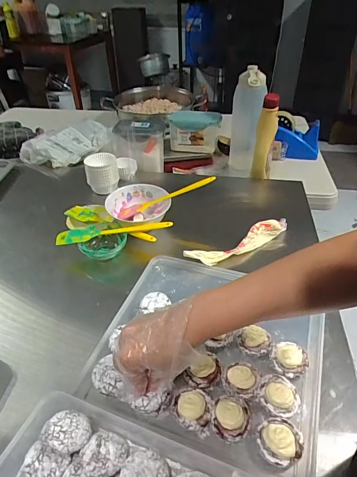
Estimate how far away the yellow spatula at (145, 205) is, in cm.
69.7
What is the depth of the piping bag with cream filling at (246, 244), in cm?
63.9
